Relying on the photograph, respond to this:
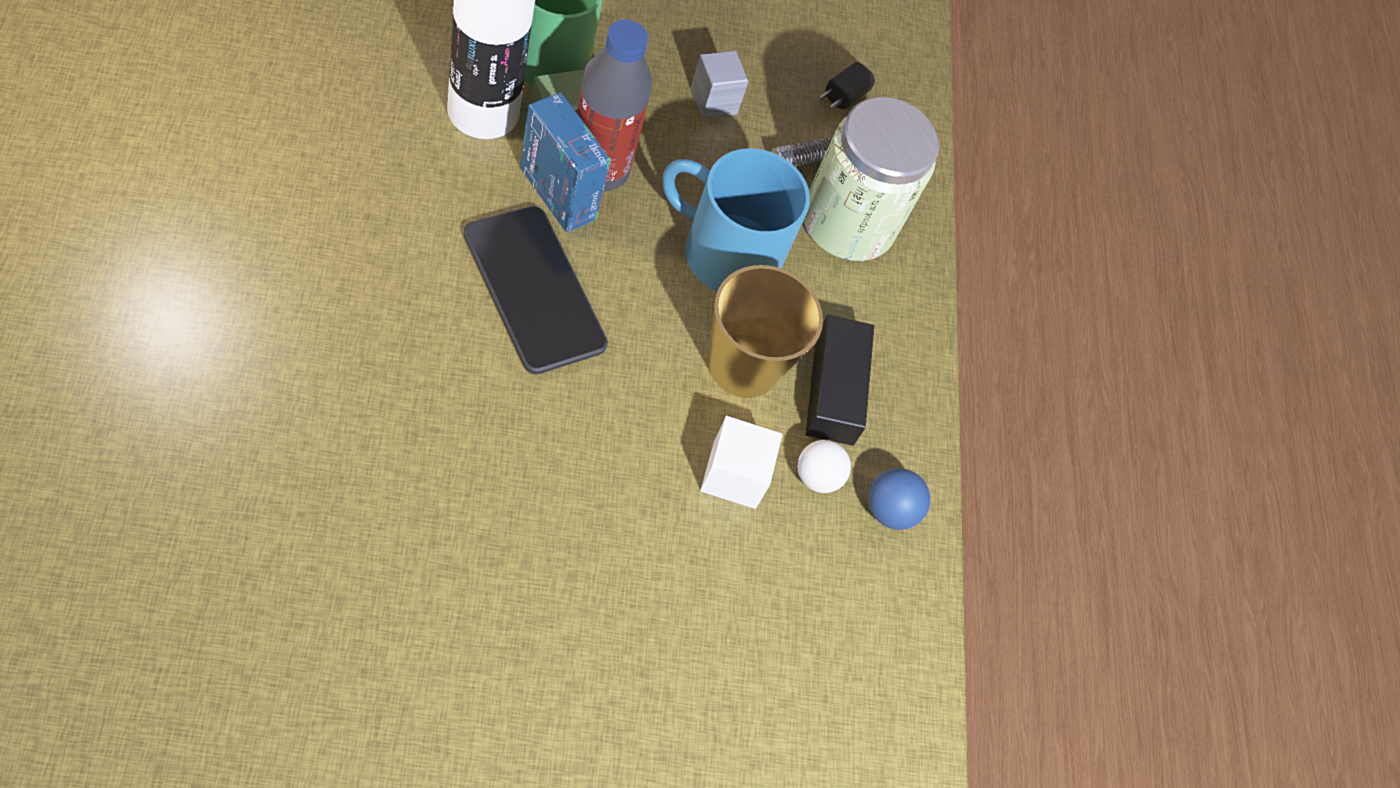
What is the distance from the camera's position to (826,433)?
1.067m

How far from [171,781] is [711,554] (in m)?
0.391

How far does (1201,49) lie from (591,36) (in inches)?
66.95

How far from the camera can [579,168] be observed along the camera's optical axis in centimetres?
104.9

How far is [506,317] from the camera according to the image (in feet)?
3.485

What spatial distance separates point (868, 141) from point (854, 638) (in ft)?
1.242

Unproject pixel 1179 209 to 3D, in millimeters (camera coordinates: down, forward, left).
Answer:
(-307, 2299, -797)

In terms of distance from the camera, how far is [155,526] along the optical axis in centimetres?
94.1

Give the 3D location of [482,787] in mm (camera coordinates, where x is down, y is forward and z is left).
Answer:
(257, 904, 142)

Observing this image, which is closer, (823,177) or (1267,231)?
(823,177)

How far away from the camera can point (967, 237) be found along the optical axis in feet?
7.153

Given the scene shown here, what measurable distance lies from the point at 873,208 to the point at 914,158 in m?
0.051

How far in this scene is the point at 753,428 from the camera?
1.019m

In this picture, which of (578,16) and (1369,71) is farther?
(1369,71)

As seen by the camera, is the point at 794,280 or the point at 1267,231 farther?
the point at 1267,231

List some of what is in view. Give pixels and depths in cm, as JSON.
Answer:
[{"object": "plug", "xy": [848, 86], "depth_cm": 122.0}, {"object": "bottle", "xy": [617, 97], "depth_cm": 104.5}]

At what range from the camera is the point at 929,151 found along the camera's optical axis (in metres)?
1.076

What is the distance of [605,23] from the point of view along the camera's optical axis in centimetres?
123.2
